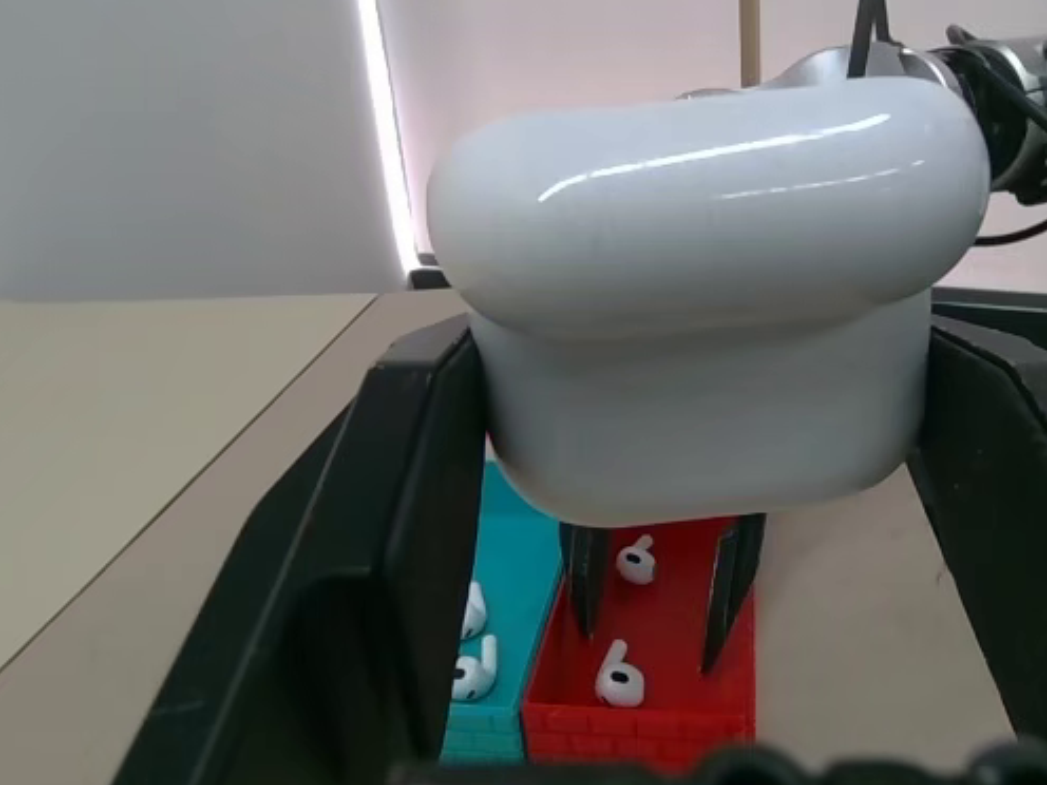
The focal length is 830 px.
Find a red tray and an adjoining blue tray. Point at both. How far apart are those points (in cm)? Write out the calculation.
Red tray: pixel (632, 737), depth ≈ 24.9 cm
Adjoining blue tray: pixel (478, 720), depth ≈ 26.6 cm
Difference across the image ≈ 5.0 cm
Depth difference = 26.6 − 24.9 = 1.7 cm
Distance = √(difference across the image² + depth difference²) = √(5.0² + 1.7²) = 5.3 cm
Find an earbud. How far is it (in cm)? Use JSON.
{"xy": [617, 684], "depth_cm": 28.3}
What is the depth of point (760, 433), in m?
0.091
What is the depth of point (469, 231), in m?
0.077
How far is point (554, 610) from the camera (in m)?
0.300
